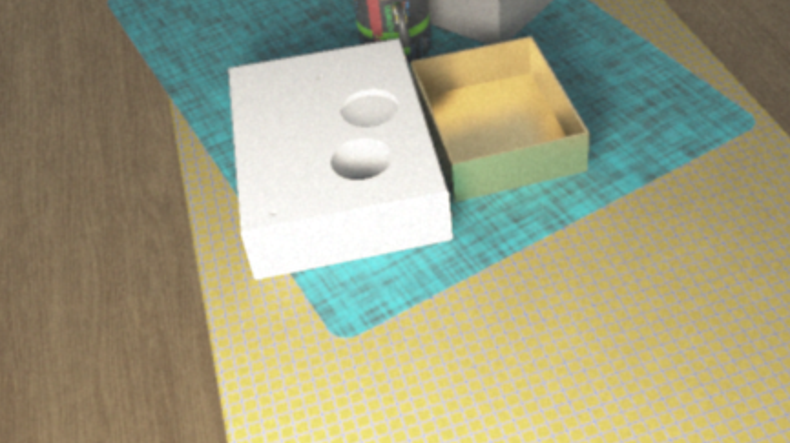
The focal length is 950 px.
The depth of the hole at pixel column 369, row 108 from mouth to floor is 0.4 cm.
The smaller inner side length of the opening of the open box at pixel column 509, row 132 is 11.4 cm.
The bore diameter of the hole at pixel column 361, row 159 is 5.0 cm.
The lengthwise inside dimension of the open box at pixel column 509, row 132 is 14.4 cm.
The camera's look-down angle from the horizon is 45°.
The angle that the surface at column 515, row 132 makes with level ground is 0°.
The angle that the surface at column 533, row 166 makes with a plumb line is 0°.
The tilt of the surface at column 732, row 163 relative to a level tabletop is 0°.
